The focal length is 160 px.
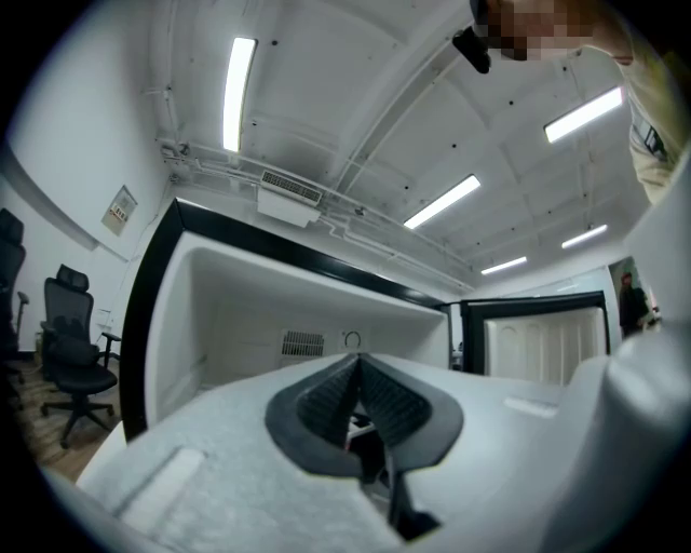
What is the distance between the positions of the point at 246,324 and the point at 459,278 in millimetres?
5151

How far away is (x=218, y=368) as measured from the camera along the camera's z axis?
210mm

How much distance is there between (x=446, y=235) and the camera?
338.6 cm

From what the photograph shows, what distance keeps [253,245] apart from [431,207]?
2.404m

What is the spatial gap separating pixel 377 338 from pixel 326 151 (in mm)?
2431

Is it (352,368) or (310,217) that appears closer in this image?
(352,368)

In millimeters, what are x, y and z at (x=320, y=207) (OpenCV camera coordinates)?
(-453, -1055, 2419)

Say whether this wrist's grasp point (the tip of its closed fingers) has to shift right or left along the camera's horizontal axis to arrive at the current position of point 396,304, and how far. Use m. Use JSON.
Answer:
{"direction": "right", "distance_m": 0.053}

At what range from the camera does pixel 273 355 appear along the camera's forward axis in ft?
0.893

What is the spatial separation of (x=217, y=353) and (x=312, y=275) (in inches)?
9.58

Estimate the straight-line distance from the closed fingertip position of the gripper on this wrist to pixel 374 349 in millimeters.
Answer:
308

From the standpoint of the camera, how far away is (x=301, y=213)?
231.8 cm

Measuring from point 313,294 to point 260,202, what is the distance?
2573 mm

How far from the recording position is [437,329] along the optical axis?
0.279m

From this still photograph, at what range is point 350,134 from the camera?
5.483 feet

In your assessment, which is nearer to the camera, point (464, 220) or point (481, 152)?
point (481, 152)

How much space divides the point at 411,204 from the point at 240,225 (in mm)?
3201

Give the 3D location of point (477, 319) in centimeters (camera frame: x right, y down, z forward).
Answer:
(22.9, 7.8, 24.1)

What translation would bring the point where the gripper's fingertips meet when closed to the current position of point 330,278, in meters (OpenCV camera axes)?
(-0.025, -0.051, 0.041)

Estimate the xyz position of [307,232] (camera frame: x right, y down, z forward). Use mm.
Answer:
(-727, -738, 2726)

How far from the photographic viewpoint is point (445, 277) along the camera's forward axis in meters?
3.670

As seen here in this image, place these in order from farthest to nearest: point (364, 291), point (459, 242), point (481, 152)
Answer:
point (459, 242) > point (481, 152) > point (364, 291)

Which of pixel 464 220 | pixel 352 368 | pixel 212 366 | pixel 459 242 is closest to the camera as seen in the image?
pixel 352 368

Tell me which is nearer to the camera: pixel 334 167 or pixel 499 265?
pixel 334 167

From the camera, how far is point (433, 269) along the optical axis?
345.1cm

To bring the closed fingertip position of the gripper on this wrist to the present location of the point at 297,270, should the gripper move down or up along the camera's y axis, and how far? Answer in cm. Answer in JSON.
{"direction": "up", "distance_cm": 5.7}

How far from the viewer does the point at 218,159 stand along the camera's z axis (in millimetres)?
1737
